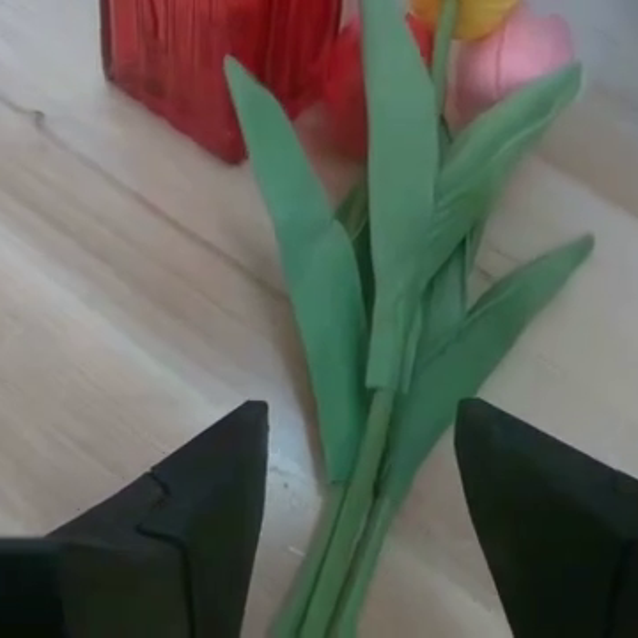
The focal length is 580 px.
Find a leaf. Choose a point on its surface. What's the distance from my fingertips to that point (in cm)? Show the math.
Where the fingertips would meet: at (364, 419), depth ≈ 10.9 cm
Leaf: at (316, 254), depth ≈ 13.0 cm
Ahead = object depth - fingertip depth = 13.0 - 10.9 = 2.1 cm
Right of the fingertips ≈ -0.9 cm
Down from the fingertips ≈ -3.4 cm
Total distance = sqrt(ahead^2 + right^2 + down^2) = sqrt(2.1^2 + (-0.9)^2 + (-3.4)^2) = 4.1 cm
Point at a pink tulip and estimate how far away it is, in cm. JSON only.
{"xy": [525, 52], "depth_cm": 16.5}
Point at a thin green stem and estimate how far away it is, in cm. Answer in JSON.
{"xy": [360, 493], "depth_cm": 12.3}
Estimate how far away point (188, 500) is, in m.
0.07
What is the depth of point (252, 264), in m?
0.15
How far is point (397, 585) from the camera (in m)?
0.12
